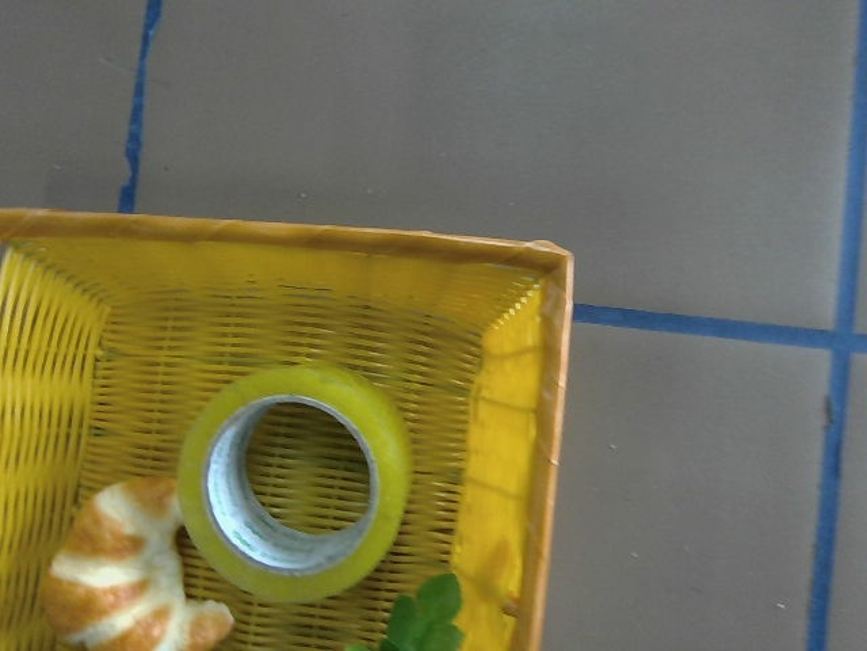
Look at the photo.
Q1. What depth does the camera see the tape at?
A1. 29.1 centimetres

Q2. Would a ruler show the tape as wider than 20 centimetres? Yes or no?
A2. no

